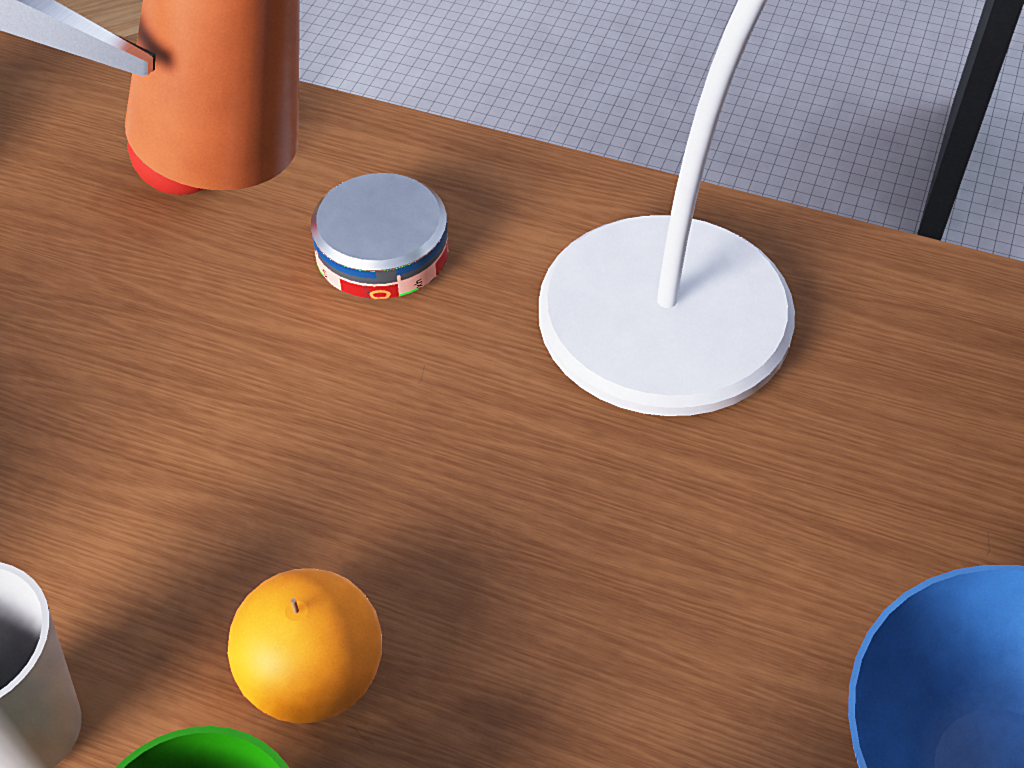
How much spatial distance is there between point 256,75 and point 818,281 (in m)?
0.44

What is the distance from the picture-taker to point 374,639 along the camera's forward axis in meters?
0.64

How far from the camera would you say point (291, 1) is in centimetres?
50.8

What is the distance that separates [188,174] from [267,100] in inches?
1.82

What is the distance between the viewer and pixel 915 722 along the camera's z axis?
0.65 m

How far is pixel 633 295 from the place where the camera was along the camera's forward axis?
0.81m

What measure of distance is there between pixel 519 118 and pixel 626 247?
1.29m

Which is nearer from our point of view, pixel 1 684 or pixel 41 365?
pixel 1 684

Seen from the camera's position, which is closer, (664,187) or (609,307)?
(609,307)

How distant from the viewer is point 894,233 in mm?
867

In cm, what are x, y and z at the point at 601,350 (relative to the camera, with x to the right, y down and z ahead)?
(5.3, -2.0, 78.5)

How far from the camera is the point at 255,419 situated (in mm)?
778

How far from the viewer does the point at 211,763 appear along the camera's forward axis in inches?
23.28

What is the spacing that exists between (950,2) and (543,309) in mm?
1722

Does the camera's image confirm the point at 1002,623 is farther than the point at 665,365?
No

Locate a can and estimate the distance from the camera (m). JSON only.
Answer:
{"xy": [380, 236], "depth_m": 0.820}

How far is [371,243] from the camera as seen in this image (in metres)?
0.82

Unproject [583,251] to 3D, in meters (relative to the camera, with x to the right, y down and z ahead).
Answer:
(0.045, -0.083, 0.835)
